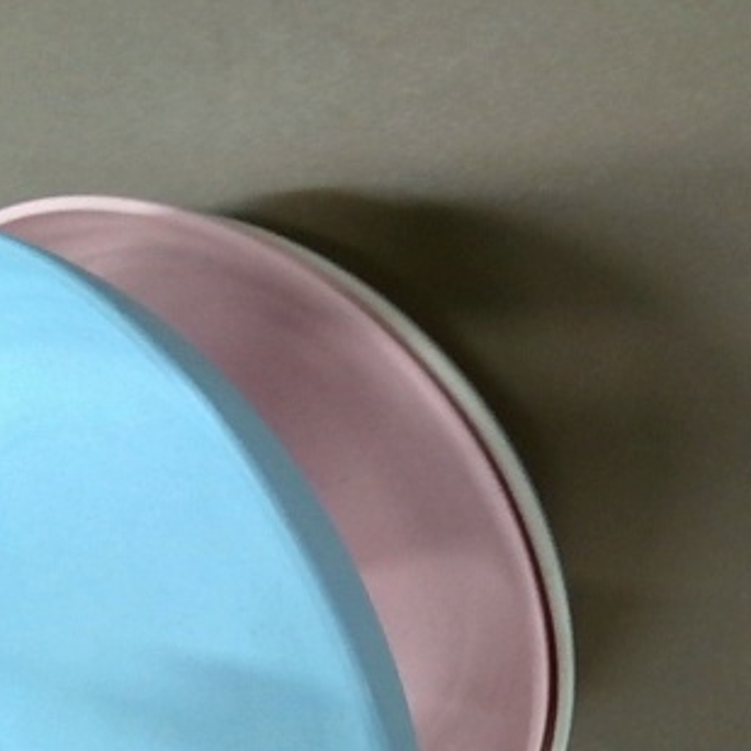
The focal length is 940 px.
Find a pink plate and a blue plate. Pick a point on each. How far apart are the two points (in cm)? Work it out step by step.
Pink plate: pixel (407, 550), depth ≈ 20.3 cm
Blue plate: pixel (61, 628), depth ≈ 19.6 cm
Difference across the image ≈ 7.3 cm
Depth difference = 20.3 − 19.6 = 0.7 cm
Distance = √(difference across the image² + depth difference²) = √(7.3² + 0.7²) = 7.3 cm
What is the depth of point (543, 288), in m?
0.20
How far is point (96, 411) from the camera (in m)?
0.17
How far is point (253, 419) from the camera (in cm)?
13.3
